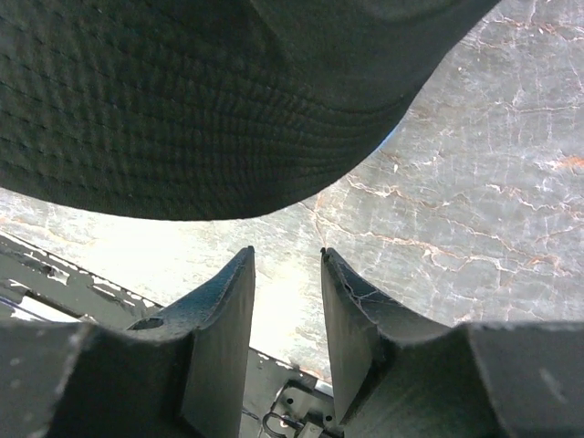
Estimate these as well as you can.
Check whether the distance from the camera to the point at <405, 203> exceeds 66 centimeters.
no
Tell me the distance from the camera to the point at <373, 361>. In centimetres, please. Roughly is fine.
6 centimeters
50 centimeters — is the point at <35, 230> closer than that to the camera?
yes
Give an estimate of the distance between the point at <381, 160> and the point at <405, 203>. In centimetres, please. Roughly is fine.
4 centimeters
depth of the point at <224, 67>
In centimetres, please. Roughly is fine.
9 centimeters
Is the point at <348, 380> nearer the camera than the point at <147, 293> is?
yes
